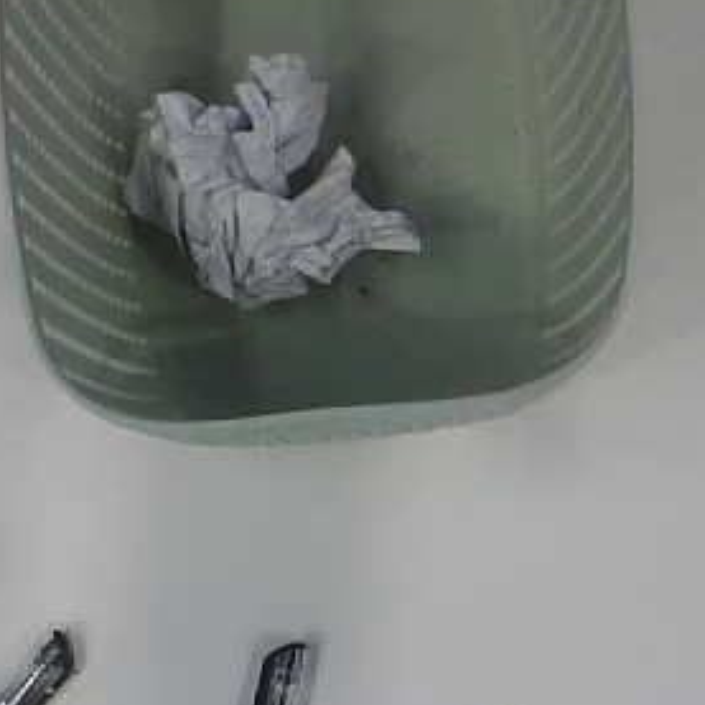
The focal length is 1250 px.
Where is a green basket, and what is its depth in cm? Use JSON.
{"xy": [472, 47], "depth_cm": 39.3}
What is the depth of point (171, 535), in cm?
38.8
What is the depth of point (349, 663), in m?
0.38
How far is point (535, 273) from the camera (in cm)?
37.7
